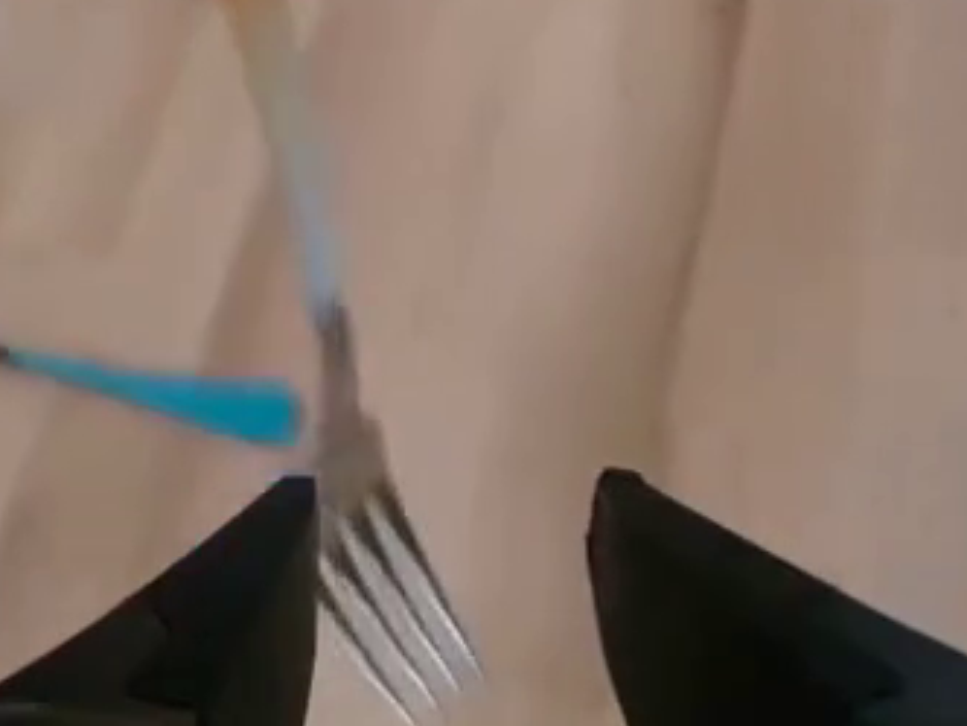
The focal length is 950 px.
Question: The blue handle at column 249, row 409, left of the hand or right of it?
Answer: Left

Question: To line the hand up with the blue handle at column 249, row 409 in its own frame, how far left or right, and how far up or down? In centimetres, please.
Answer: Left 4.8 centimetres, then down 6.0 centimetres

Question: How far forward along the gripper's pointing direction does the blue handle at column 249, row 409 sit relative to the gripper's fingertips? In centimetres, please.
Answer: 16.1 centimetres

